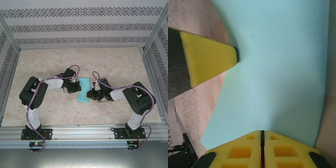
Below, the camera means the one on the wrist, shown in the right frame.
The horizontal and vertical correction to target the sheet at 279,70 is 0.9 cm right and 4.6 cm up.
